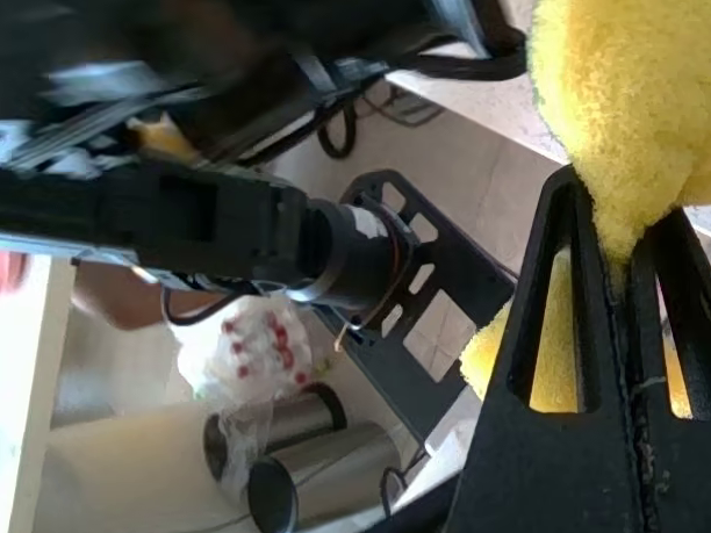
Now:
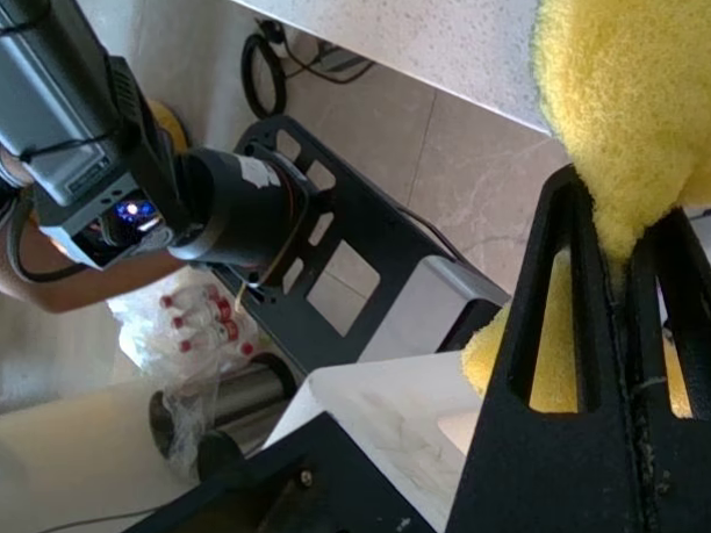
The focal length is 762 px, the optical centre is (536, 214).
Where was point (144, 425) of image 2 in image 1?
[198, 446]
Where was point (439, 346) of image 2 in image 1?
hidden
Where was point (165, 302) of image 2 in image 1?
[226, 327]
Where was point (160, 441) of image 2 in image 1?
[213, 464]
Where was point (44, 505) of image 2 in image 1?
[102, 518]
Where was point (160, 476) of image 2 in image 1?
[211, 498]
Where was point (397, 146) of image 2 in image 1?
[461, 190]
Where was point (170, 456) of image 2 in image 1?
[221, 479]
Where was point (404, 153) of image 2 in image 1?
[467, 197]
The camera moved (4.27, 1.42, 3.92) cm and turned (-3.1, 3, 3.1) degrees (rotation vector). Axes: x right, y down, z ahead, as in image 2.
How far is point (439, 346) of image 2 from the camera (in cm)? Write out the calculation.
Match in image 1: hidden, so can't triangulate
Estimated depth ~ 53.8 cm
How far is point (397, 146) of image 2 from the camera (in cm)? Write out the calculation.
Match in image 1: (461, 190)
Lens distortion: small
Without the rotation = (461, 190) rotated by (3.1, -3, -3.1) degrees = (418, 154)
Shift in x = 418 - 397 = 21 px
Pixels from centre = 418 - 536 = -118 px
Depth = (focal length * move right - pixels from centre * move ahead) / shift = (762 * 4.27 - (-118) * 3.92) / 21 = (3253.74 - (-462.56)) / 21 = 3716.3 / 21 = 177.0 cm
